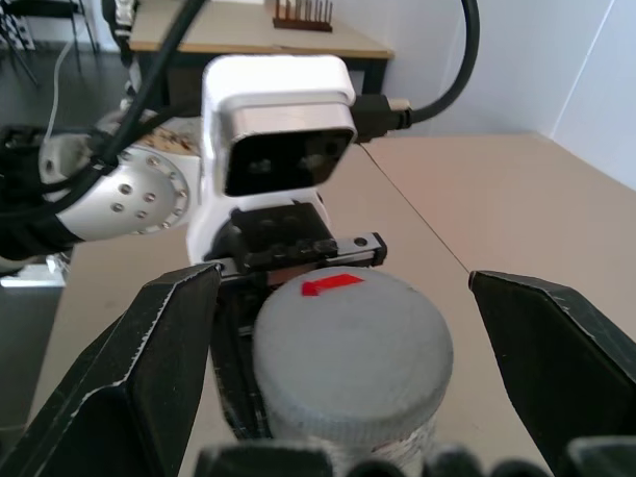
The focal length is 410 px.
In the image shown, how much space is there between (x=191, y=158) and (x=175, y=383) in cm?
16.2

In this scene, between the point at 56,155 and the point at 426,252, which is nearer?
the point at 56,155

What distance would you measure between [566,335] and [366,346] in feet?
0.13

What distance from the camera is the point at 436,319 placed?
101mm

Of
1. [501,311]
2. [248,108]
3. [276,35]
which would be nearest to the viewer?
[501,311]

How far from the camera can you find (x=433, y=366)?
0.297ft

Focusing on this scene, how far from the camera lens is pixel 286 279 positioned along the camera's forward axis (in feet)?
0.48

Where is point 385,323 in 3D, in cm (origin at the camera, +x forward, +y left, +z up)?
(9.9, -1.6, -2.0)

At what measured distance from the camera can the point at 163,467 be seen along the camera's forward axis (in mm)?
64

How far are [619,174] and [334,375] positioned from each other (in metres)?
0.76

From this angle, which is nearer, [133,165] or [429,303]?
[429,303]

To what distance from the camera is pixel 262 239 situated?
146 mm

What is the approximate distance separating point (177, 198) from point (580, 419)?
199mm

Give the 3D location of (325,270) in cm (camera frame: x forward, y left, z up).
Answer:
(12.4, -0.2, -1.0)

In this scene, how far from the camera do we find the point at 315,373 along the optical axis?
0.09 m

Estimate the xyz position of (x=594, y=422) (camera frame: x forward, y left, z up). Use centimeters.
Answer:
(6.4, -4.3, -2.9)

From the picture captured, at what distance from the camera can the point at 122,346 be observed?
0.06 meters

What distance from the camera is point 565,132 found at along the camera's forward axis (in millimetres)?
737

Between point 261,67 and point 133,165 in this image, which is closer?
point 261,67

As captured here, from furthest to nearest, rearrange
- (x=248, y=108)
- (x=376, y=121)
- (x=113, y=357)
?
(x=376, y=121) → (x=248, y=108) → (x=113, y=357)

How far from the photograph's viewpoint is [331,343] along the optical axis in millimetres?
94

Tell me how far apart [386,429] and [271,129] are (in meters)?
0.08

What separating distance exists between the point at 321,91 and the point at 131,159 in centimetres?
11.9
